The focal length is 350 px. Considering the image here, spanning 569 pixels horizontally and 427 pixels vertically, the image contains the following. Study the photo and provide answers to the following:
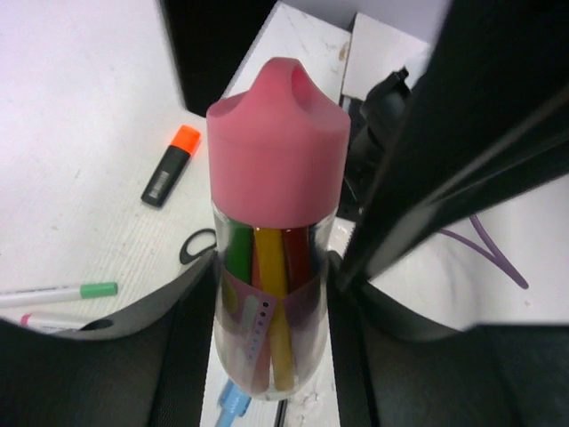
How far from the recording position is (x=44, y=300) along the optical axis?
12.54 inches

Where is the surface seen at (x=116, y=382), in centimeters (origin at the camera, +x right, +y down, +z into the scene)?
(-3.1, 3.0, 6.1)

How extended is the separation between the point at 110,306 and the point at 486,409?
36.4 centimetres

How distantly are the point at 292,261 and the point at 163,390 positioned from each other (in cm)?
5.0

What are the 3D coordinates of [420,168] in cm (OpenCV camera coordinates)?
(1.9, -0.7, 5.1)

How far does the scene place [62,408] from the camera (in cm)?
4.7

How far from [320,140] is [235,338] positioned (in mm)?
82

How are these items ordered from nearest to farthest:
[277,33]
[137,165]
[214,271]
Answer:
[214,271] < [137,165] < [277,33]

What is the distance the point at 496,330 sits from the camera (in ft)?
0.118

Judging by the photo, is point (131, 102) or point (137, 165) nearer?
point (137, 165)

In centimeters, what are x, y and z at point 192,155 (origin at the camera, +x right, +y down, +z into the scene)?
(-11.7, -7.3, 41.5)

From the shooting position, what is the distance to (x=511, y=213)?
548mm

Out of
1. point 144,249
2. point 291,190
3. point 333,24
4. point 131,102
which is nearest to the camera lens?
point 291,190

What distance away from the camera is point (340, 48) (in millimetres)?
569

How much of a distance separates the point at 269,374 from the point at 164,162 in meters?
0.314

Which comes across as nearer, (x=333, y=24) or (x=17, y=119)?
(x=17, y=119)

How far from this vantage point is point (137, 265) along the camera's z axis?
1.171ft

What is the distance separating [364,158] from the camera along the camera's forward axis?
0.427 m

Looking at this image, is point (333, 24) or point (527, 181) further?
point (333, 24)

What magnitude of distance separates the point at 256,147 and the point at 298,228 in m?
0.028

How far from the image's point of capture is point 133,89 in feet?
1.407

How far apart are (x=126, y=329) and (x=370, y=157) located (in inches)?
15.00

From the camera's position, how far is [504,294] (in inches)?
19.07
